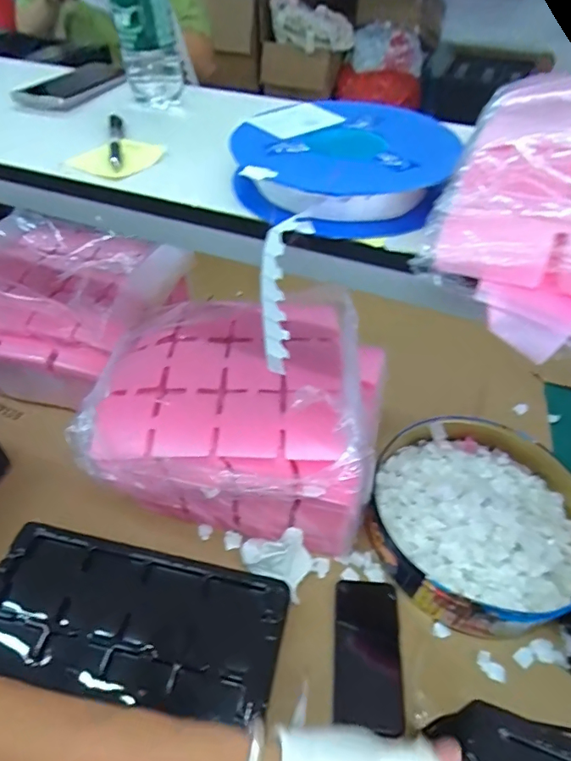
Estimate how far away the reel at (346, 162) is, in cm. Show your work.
Edges: (229, 147), (460, 157)
Real span across the view ≈ 21.6 cm
Span in the image = sqrt((460 - 229)^2 + (157 - 147)^2) = 231 px
Focal length ≈ 490 px
Distance from the camera = focal length * real span / span in the image = 490 * 21.6 / 231 = 45.8 cm
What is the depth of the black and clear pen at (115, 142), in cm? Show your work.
Edges: (116, 114), (116, 171)
Real span across the view ≈ 6.2 cm
Span in the image = 171 - 114 = 57 px
Distance from the camera = focal length * real span / span in the image = 490 * 6.2 / 57 = 53.3 cm
